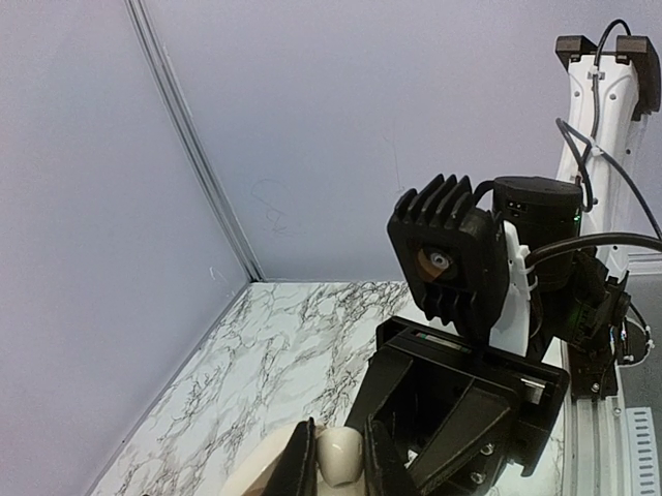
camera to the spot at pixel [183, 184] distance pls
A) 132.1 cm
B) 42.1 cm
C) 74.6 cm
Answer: C
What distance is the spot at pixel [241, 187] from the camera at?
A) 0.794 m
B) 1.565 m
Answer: A
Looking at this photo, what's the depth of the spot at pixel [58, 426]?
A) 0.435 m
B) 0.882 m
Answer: A
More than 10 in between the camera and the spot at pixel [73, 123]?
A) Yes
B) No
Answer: A
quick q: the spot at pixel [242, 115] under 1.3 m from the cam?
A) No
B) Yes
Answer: B
